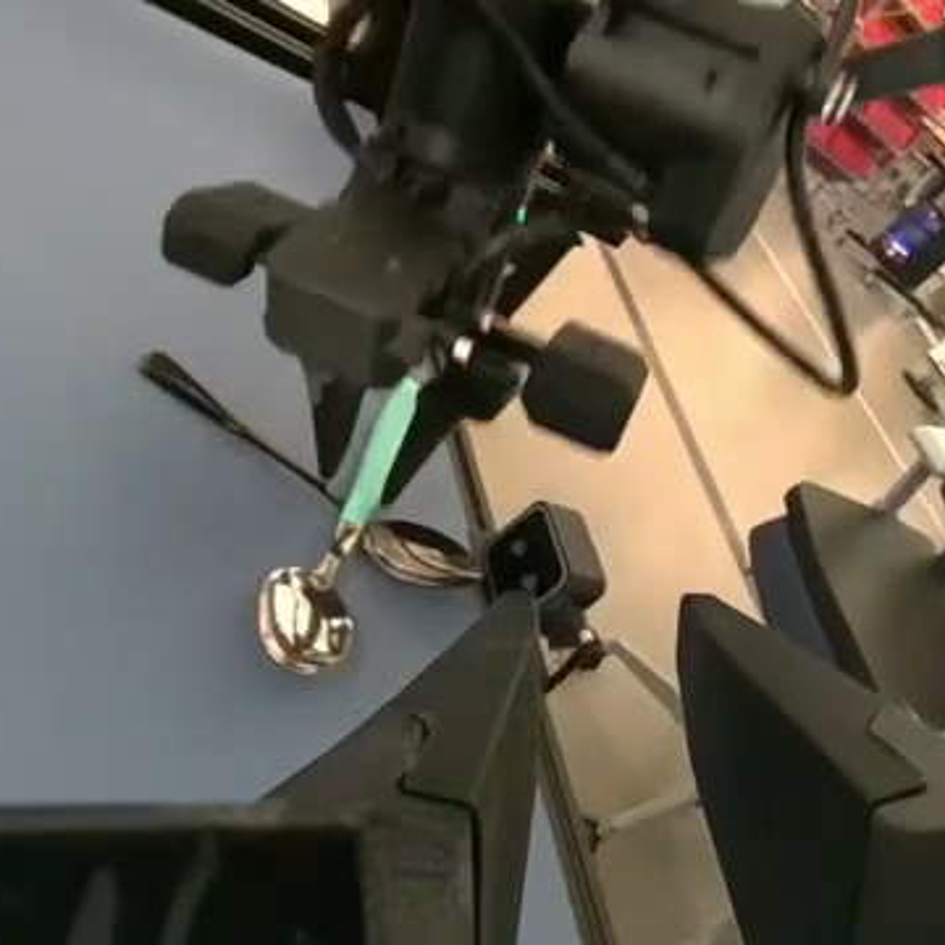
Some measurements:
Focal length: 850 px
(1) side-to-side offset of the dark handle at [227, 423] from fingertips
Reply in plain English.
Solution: To line the gripper up with the dark handle at [227, 423], it needs to move 14.2 cm left.
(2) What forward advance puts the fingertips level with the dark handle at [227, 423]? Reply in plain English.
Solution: The fingertips would draw even with the dark handle at [227, 423] after a forward move of 25.2 cm.
